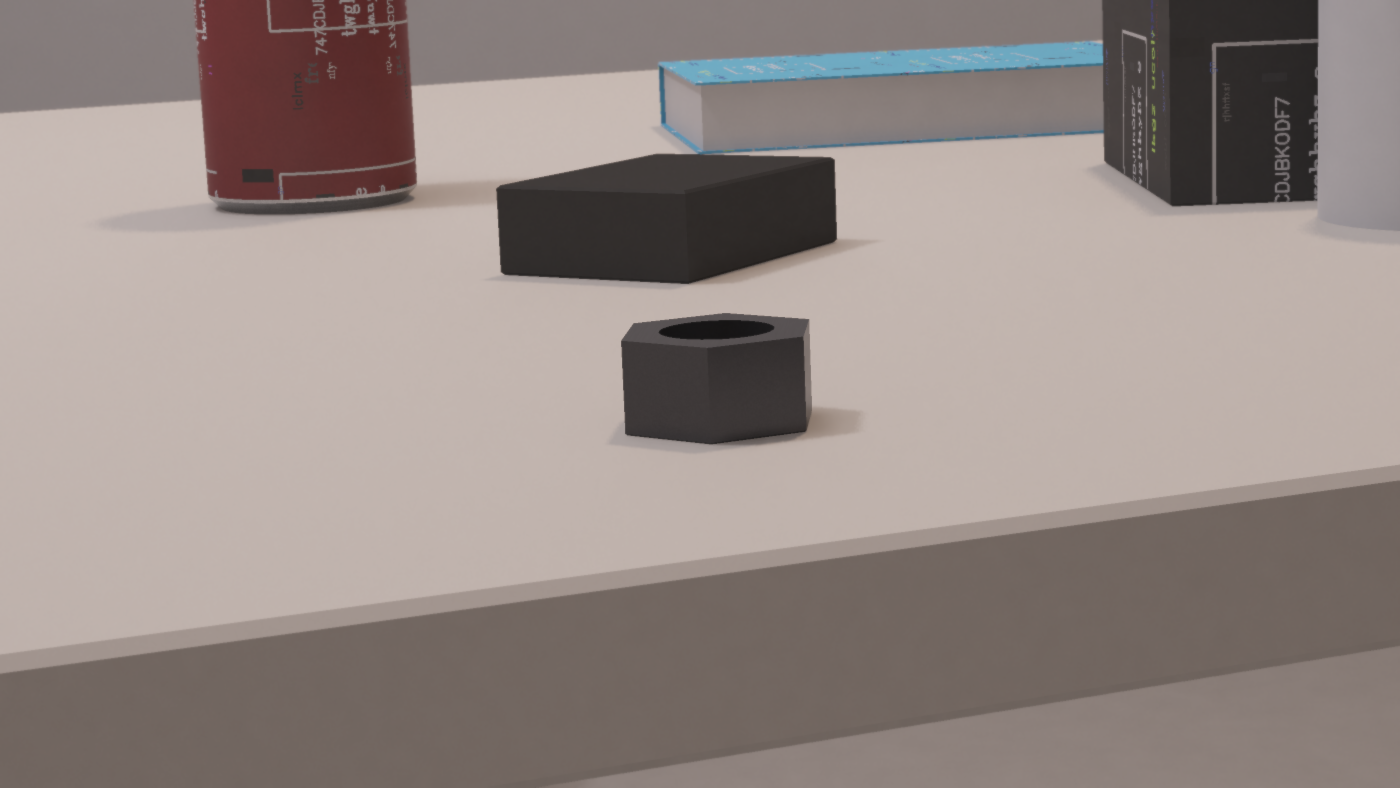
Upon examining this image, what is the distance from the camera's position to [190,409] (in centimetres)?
50.9

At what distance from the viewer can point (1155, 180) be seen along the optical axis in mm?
773

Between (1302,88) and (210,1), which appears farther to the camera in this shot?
(210,1)

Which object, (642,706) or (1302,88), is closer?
(642,706)

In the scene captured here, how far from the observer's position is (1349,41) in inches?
27.07

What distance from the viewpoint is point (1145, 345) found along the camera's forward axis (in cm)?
53.6

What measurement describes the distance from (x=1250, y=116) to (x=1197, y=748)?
2.156 meters

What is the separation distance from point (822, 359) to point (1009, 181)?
0.308 m

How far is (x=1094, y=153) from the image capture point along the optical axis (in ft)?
2.952

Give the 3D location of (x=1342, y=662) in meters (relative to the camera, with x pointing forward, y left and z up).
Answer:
(3.101, -0.751, -0.314)

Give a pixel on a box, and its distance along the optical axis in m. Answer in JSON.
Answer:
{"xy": [666, 217], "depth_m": 0.641}

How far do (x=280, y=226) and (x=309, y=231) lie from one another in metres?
0.018

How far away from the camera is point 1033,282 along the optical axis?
62.4 centimetres

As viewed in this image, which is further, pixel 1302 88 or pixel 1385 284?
pixel 1302 88

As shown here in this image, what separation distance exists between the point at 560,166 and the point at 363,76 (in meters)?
0.127

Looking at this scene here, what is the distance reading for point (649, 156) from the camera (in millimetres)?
721

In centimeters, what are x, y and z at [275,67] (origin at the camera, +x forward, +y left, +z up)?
(80.6, 12.9, 9.9)

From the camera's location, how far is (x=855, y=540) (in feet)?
1.276
